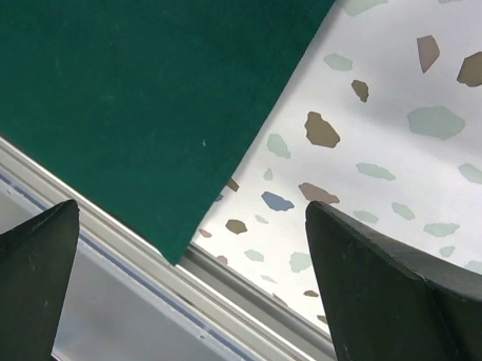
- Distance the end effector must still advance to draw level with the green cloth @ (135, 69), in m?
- 0.101 meters.
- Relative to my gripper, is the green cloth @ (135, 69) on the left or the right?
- Left.
